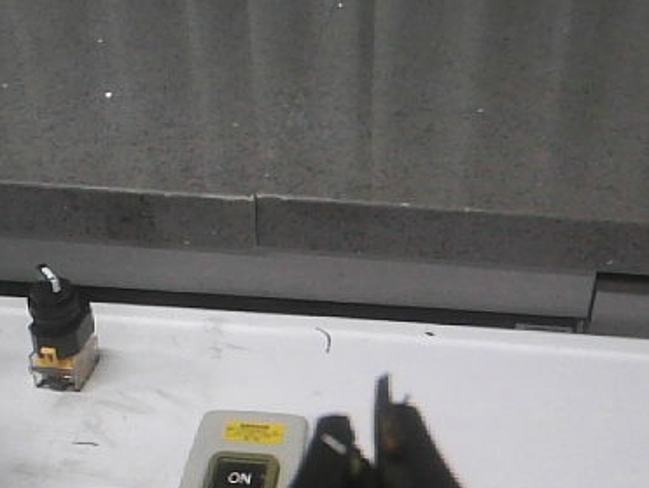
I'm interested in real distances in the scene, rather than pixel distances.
* **pixel (0, 235)–pixel (154, 161) distance:** 0.111 m
* **far object pixel (0, 235) vs pixel (2, 98):** Pixel (2, 98)
* **depth at pixel (167, 264):** 0.593 m
* **dist pixel (252, 434) to pixel (291, 119):** 0.291 m
* **pixel (154, 161) distance from viewpoint:** 0.586 m
* **pixel (571, 336) range from camera:** 0.577 m
* **pixel (291, 119) depth estimate:** 0.650 m
* **camera range to pixel (252, 434):** 0.428 m
